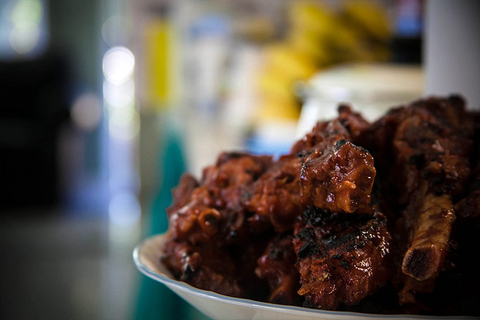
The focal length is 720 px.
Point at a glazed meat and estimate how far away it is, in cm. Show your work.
Position in the image: (425, 182)
Endpoints: (414, 301), (430, 98)
Size in the image = √((430 − 414)² + (301 − 98)²) = 204 px
Real size ≈ 10.1 cm
Depth = focal length × real size ÷ size in the image = 720 × 10.1 ÷ 204 = 35.6 cm
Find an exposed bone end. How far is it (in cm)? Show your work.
Position in the image: (422, 262)
Endpoints: (402, 270), (443, 254)
Size in the image = √((443 − 402)² + (270 − 254)²) = 44 px
Real size ≈ 1.9 cm
Depth = focal length × real size ÷ size in the image = 720 × 1.9 ÷ 44 = 31.1 cm
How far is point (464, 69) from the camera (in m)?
0.499
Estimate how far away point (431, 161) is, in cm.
35.7
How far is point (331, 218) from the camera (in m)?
0.342
